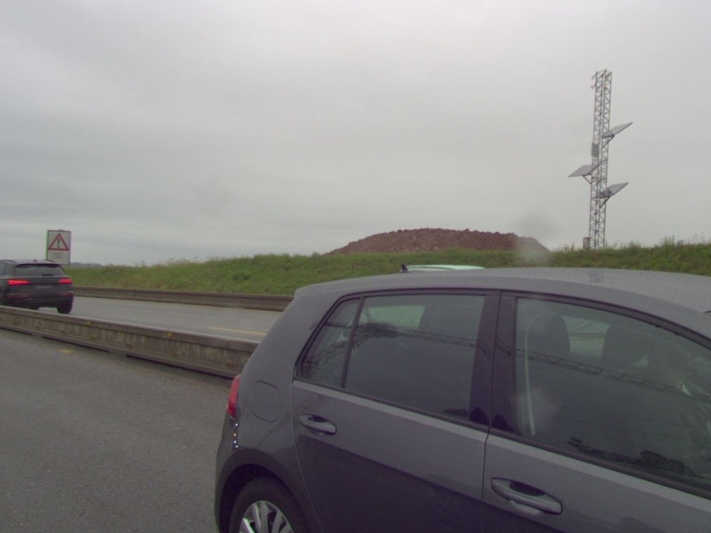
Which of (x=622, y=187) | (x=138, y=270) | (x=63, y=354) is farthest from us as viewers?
(x=138, y=270)

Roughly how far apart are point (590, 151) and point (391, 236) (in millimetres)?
17371

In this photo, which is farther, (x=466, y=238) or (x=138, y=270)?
(x=138, y=270)

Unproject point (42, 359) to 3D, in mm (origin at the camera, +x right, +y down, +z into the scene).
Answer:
(-4859, 1407, 10259)

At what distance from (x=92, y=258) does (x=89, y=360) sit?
104 ft

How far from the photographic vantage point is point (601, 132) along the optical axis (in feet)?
107

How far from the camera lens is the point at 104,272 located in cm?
5239

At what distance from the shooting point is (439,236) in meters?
42.4

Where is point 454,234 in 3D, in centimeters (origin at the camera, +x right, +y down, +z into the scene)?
(713, -221, 4271)

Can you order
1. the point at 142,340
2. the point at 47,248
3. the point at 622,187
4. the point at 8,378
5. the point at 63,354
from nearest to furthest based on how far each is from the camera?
1. the point at 8,378
2. the point at 142,340
3. the point at 63,354
4. the point at 622,187
5. the point at 47,248

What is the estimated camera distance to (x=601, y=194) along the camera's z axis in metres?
32.2

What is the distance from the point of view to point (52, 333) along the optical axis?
12993 mm

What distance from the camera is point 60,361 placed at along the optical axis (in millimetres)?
10097

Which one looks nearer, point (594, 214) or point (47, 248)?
point (594, 214)

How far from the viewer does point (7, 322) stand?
15272 mm

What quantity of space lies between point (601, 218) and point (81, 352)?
2833 cm

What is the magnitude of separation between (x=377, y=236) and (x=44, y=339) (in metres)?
36.6

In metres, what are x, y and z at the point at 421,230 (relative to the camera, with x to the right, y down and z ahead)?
(5.01, -2.57, 44.94)

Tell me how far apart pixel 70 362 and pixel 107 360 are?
1.67 feet

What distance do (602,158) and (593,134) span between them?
136cm

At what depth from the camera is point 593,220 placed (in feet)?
108

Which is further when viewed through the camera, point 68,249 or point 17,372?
point 68,249

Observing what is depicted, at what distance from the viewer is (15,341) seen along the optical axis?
13095 mm
